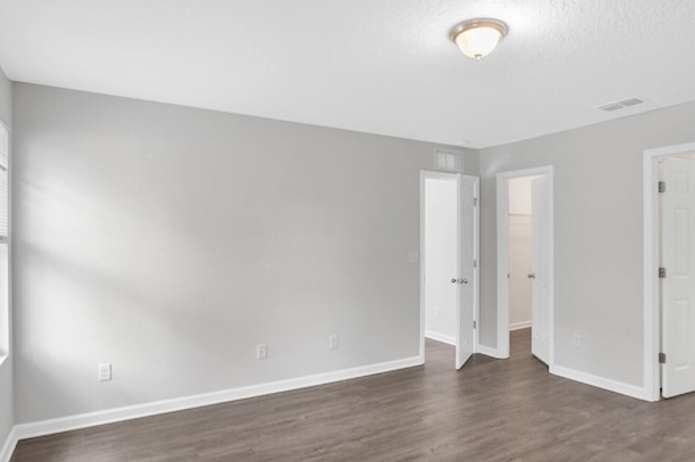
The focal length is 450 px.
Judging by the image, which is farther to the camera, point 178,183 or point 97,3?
point 178,183

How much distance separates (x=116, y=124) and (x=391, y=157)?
8.43 ft

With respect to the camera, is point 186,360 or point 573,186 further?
point 573,186

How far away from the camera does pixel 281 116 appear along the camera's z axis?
407 cm

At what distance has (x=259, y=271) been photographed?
4.06 m

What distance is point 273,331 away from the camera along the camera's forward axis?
13.5 feet

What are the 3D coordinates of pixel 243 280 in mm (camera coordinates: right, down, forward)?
(-910, 442, 3981)

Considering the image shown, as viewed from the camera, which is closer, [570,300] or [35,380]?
[35,380]

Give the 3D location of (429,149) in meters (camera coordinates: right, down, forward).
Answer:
(0.94, -0.92, 5.07)

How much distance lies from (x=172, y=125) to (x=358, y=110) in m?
1.54

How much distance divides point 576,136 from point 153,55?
3803mm

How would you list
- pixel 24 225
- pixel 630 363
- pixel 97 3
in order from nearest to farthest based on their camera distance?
pixel 97 3
pixel 24 225
pixel 630 363

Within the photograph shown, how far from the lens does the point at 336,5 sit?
2.18 m

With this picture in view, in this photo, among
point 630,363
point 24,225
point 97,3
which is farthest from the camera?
point 630,363

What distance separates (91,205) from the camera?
344 centimetres

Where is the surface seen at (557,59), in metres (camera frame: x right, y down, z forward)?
(1.30, -1.06, 2.75)

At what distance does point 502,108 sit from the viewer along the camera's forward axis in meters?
3.78

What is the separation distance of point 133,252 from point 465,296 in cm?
332

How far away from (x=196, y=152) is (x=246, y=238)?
32.9 inches

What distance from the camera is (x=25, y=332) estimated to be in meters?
3.22

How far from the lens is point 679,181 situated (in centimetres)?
390

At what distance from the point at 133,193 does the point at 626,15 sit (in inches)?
135

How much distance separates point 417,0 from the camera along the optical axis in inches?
83.3
